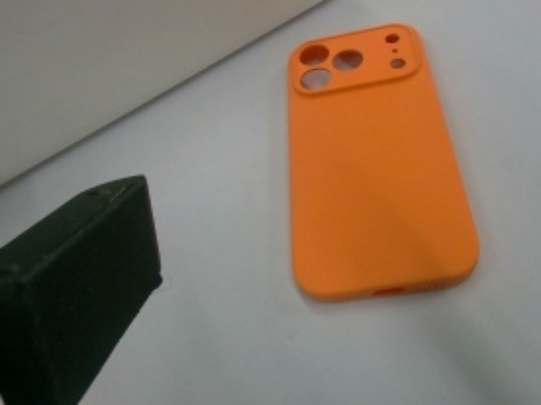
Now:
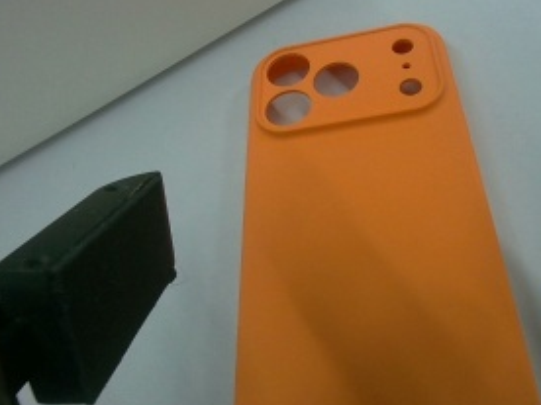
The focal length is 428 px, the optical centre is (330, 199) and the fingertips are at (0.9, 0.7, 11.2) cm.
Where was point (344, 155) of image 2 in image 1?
[354, 107]
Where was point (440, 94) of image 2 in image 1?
[417, 67]
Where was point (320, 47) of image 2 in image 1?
[336, 40]
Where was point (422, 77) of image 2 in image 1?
[405, 57]
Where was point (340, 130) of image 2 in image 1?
[351, 91]
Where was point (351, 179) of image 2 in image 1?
[360, 120]
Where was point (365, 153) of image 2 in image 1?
[368, 105]
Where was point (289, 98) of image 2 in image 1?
[315, 74]
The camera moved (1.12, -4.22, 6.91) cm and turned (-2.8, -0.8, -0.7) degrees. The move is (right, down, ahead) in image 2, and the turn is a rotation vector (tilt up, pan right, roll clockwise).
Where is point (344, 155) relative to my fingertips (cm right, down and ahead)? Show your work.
Match in image 1: (354, 107)
Lens distortion: small
With the camera's turn undone = (354, 107) rotated by (2.8, 0.8, 0.7) degrees = (362, 85)
Parallax in y = 85 - 155 = -70 px
Pixels from centre = 85 - 199 = -114 px
Depth = (focal length · move down - pixels from centre · move ahead) / parallax = (428 · (-4.22) - (-114) · 6.91) / (-70) = (-1806.16 - (-787.74)) / (-70) = -1018.42 / (-70) = 14.5 cm
Right of the camera = (x - centre x) · depth / focal length = (344 - 330) · 14.5 / 428 = 0.5 cm
Down from the camera = (y - centre y) · depth / focal length = (155 - 199) · 14.5 / 428 = -1.5 cm
Offset = (right, down, depth) - fingertips = (0.5, -1.5, 14.5) - (0.9, 0.7, 11.2) = (-0.4, -2.2, 3.3) cm
Between the fingers? no
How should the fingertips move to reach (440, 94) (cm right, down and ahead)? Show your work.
Match in image 1: (417, 67)
Lens distortion: small
With the camera's turn undone = (417, 67) rotated by (2.8, 0.8, 0.7) degrees = (427, 44)
Parallax in y = 44 - 94 = -50 px
Pixels from centre = 44 - 199 = -155 px
Depth = (focal length · move down - pixels from centre · move ahead) / parallax = (428 · (-4.22) - (-155) · 6.91) / (-50) = (-1806.16 - (-1071.05)) / (-50) = -735.11 / (-50) = 14.7 cm
Right of the camera = (x - centre x) · depth / focal length = (440 - 330) · 14.7 / 428 = 3.8 cm
Down from the camera = (y - centre y) · depth / focal length = (94 - 199) · 14.7 / 428 = -3.6 cm
Offset = (right, down, depth) - fingertips = (3.8, -3.6, 14.7) - (0.9, 0.7, 11.2) = (2.9, -4.3, 3.5) cm
Between the fingers? no
